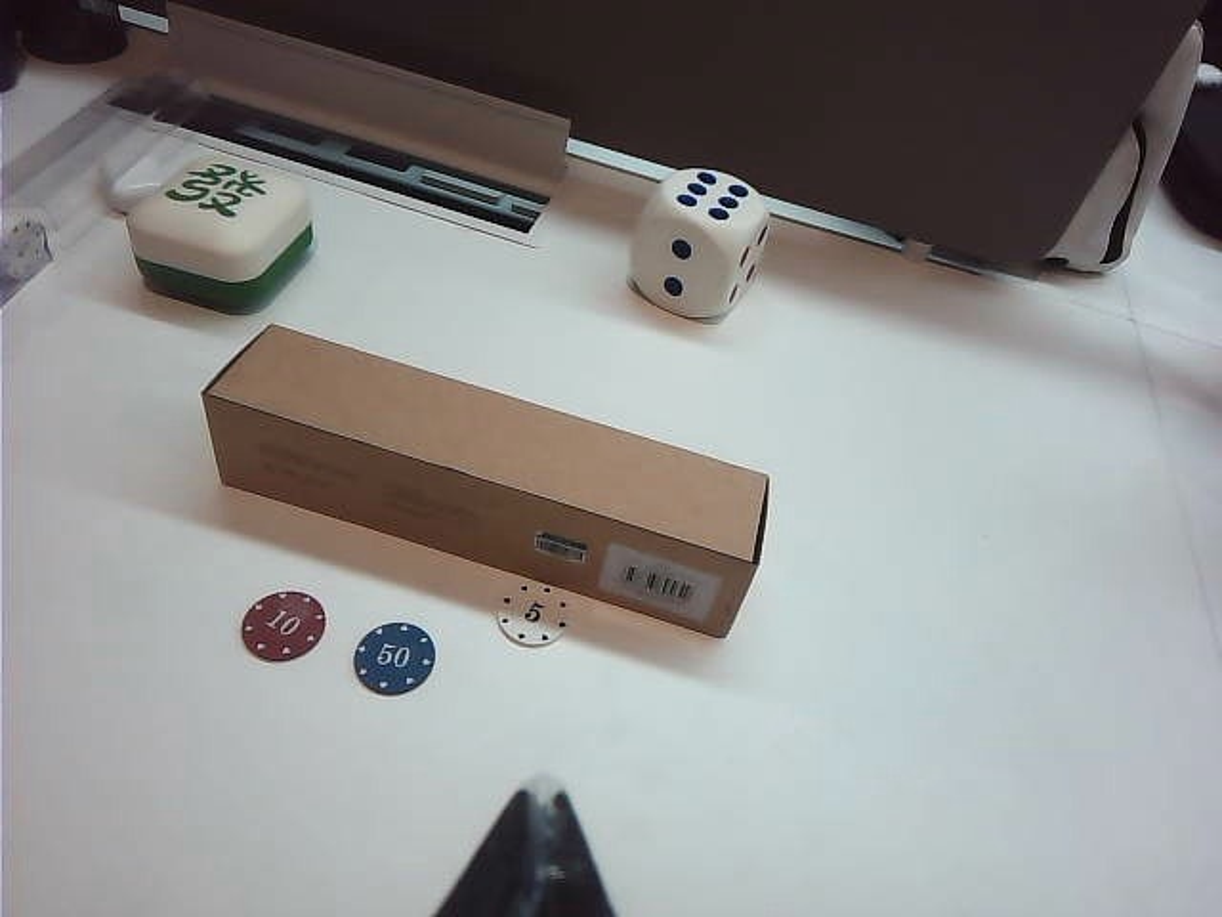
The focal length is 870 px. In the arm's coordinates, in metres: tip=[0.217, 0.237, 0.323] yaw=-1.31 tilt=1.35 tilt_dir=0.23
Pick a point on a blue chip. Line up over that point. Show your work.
Blue chip: pixel (394, 658)
Spot straight below the gripper: below the picture
Error right in the picture ≈ -0.069 m
Error up in the picture ≈ 0.191 m
Picture right, in the arm's axes = (cos(yaw), sin(yaw)) = (cos(-1.31), sin(-1.31)) = (0.258, -0.966)
Picture up, in the arm's axes = (-sin(yaw), cos(yaw)) = (0.966, 0.258)
Move = error right * picture right + error up * picture up = -0.069 * (0.258, -0.966) + 0.191 * (0.966, 0.258) = (0.167, 0.116) m
Target = tip + move = (0.217, 0.237) + (0.167, 0.116) = (0.384, 0.353) m
Distance to move = sqrt(0.167^2 + 0.116^2) = 0.203 m
Lined up to begin with (within 0.02 m)? 0.203 >= 0.02, so no
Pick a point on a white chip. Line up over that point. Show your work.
White chip: pixel (533, 614)
Spot straight below the gripper: below the picture
Error right in the picture ≈ -0.003 m
Error up in the picture ≈ 0.226 m
Picture right, in the arm's axes = (cos(yaw), sin(yaw)) = (cos(-1.31), sin(-1.31)) = (0.258, -0.966)
Picture up, in the arm's axes = (-sin(yaw), cos(yaw)) = (0.966, 0.258)
Move = error right * picture right + error up * picture up = -0.003 * (0.258, -0.966) + 0.226 * (0.966, 0.258) = (0.218, 0.061) m
Target = tip + move = (0.217, 0.237) + (0.218, 0.061) = (0.435, 0.298) m
Distance to move = sqrt(0.218^2 + 0.061^2) = 0.226 m
Lined up to begin with (within 0.02 m)? 0.226 >= 0.02, so no
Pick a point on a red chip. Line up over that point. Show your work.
Red chip: pixel (283, 625)
Spot straight below the gripper: below the picture
Error right in the picture ≈ -0.125 m
Error up in the picture ≈ 0.203 m
Picture right, in the arm's axes = (cos(yaw), sin(yaw)) = (cos(-1.31), sin(-1.31)) = (0.258, -0.966)
Picture up, in the arm's axes = (-sin(yaw), cos(yaw)) = (0.966, 0.258)
Move = error right * picture right + error up * picture up = -0.125 * (0.258, -0.966) + 0.203 * (0.966, 0.258) = (0.164, 0.173) m
Target = tip + move = (0.217, 0.237) + (0.164, 0.173) = (0.381, 0.410) m
Distance to move = sqrt(0.164^2 + 0.173^2) = 0.238 m
Lined up to begin with (within 0.02 m)? 0.238 >= 0.02, so no
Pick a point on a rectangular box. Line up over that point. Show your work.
Rectangular box: pixel (478, 474)
Spot straight below the gripper: below the picture
Error right in the picture ≈ -0.039 m
Error up in the picture ≈ 0.259 m
Picture right, in the arm's axes = (cos(yaw), sin(yaw)) = (cos(-1.31), sin(-1.31)) = (0.258, -0.966)
Picture up, in the arm's axes = (-sin(yaw), cos(yaw)) = (0.966, 0.258)
Move = error right * picture right + error up * picture up = -0.039 * (0.258, -0.966) + 0.259 * (0.966, 0.258) = (0.240, 0.104) m
Target = tip + move = (0.217, 0.237) + (0.240, 0.104) = (0.457, 0.341) m
Distance to move = sqrt(0.240^2 + 0.104^2) = 0.262 m
Lined up to begin with (within 0.02 m)? 0.262 >= 0.02, so no
